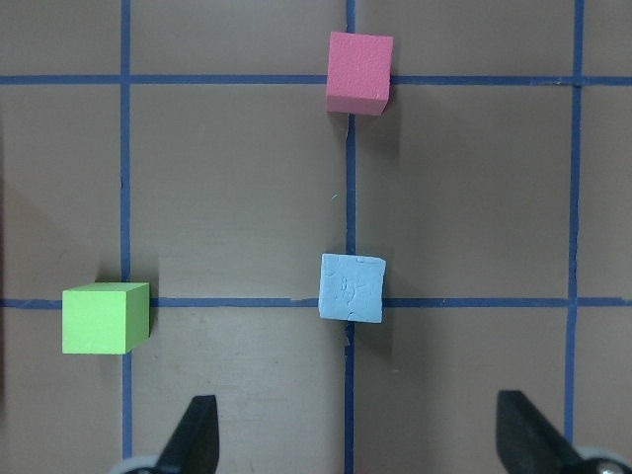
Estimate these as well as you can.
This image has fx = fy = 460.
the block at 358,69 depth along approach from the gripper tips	29.0 cm.
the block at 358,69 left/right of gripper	Right.
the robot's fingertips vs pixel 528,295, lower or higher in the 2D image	Lower.
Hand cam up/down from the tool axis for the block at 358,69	Up.
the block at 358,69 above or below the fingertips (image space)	Above.
